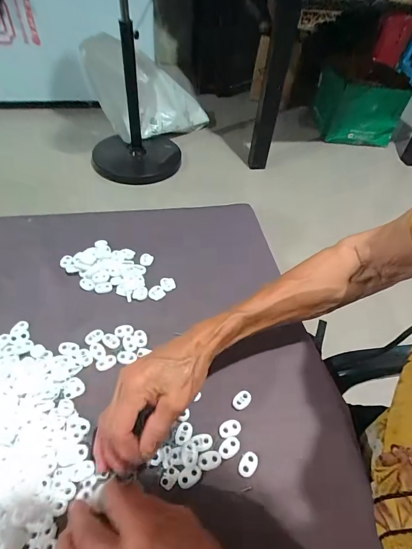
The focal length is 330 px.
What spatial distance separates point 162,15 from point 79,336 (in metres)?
1.943

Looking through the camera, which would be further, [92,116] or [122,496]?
[92,116]

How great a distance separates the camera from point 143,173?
1475mm

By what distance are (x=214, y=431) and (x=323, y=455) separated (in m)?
0.111

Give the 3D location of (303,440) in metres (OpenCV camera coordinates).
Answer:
(0.100, 0.169, 0.341)

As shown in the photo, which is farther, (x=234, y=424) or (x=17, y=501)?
(x=234, y=424)

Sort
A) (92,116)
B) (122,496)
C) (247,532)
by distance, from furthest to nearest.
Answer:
(92,116)
(247,532)
(122,496)

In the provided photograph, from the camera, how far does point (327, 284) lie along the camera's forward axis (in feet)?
1.143

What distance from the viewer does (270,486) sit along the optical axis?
0.311 meters

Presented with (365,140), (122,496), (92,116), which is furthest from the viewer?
(365,140)

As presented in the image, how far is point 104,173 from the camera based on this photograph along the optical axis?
1472 mm

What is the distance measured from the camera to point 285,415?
355 mm

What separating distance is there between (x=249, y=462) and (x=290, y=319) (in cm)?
14.4

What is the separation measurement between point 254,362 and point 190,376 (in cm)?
12.8

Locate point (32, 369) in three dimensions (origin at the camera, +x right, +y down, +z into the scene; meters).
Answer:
(-0.186, 0.102, 0.358)

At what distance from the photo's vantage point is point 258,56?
1926 millimetres

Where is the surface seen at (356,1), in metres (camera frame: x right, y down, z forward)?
(0.498, -0.906, 1.109)

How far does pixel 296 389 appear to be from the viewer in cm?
37.3

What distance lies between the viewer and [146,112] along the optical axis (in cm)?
153.9

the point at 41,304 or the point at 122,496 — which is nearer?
the point at 122,496

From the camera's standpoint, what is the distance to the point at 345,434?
13.95 inches

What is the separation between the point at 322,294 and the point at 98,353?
25.7cm

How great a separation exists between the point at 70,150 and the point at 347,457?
168.7 centimetres
